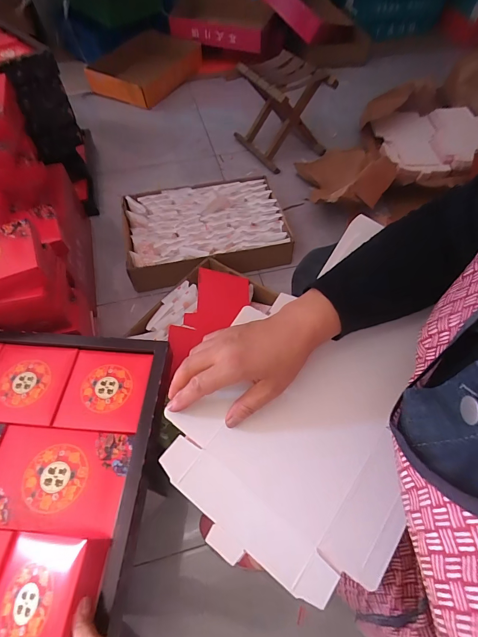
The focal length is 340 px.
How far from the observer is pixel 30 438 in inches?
19.53

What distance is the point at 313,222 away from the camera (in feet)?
3.665

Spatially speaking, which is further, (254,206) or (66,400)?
(254,206)

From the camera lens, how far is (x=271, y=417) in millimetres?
343

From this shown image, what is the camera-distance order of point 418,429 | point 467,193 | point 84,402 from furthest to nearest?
point 84,402 → point 467,193 → point 418,429

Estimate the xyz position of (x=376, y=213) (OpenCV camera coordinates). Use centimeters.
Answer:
(43.3, -33.2, 107.1)

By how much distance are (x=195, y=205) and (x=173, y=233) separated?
126mm

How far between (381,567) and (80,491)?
1.240 ft

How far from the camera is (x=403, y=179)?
3.877 feet

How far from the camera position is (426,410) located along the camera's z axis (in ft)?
0.696

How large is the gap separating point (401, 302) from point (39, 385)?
53.5cm

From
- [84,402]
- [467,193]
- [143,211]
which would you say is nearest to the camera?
[467,193]

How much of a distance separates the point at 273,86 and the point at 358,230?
2.975 ft

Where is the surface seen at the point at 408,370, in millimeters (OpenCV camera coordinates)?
(178, 55, 356)

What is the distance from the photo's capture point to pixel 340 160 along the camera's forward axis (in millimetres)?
1239

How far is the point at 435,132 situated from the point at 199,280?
3.775ft

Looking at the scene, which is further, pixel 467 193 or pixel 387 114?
pixel 387 114

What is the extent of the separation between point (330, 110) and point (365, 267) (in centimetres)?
124.2

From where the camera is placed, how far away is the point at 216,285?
848mm

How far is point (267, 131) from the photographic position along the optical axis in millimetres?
1346

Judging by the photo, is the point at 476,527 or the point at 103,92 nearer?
the point at 476,527

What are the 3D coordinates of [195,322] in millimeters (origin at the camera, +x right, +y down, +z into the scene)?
(-94, 10, 738)

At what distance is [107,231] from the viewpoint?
3.617 ft
